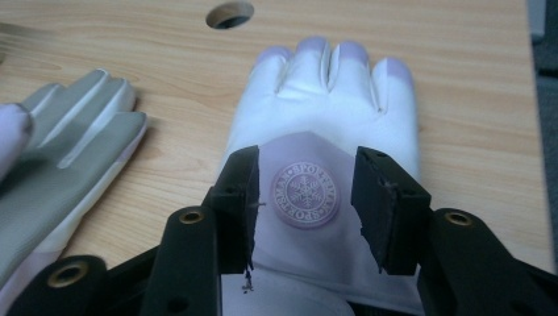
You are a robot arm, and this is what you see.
- What's the distance from my viewpoint to the point at <433, 112>? (Unit: inches)
- Its depth is about 7.3 inches.
- Give me the depth of the point at <513, 102>. (Unit: inches)
- Depth: 7.1 inches.
- Could you work out the distance between the point at <427, 57> and the point at <341, 142>? (Unit: inches)
- Just about 5.4 inches.
- Which lies at the greater depth: the point at <341, 142> or the point at <427, 57>?
- The point at <427, 57> is further.
- Give me the depth of the point at <41, 16>. (Unit: inches)
- 13.5 inches from the camera.
- Along the viewing direction, how far away is the point at <504, 88>? (Unit: inches)
- I'd estimate 7.4 inches.
- Depth estimate for the point at <49, 15>, please. (Unit: inches)
- Estimated at 13.5 inches.
